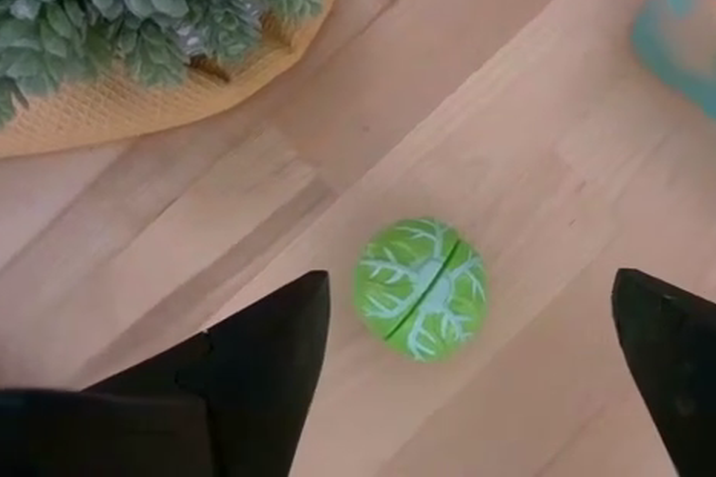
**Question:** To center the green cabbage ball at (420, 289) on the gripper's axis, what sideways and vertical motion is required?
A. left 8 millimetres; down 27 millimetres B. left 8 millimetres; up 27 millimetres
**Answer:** A

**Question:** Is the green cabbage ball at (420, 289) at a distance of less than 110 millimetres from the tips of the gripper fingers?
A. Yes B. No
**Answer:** A

